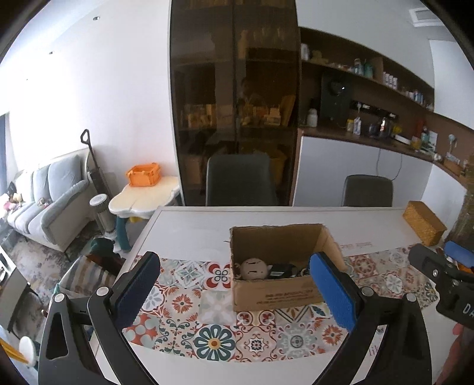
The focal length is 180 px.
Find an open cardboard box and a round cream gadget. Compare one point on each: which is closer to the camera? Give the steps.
Open cardboard box: pixel (278, 293), depth ≈ 33.4 cm
Round cream gadget: pixel (253, 268), depth ≈ 43.6 cm
Compare the depths: 33.4 < 43.6
Closer: open cardboard box
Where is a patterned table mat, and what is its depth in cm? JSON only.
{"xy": [213, 338], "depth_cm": 31.9}
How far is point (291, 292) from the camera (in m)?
0.334
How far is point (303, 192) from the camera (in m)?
1.215
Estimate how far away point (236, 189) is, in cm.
103.9
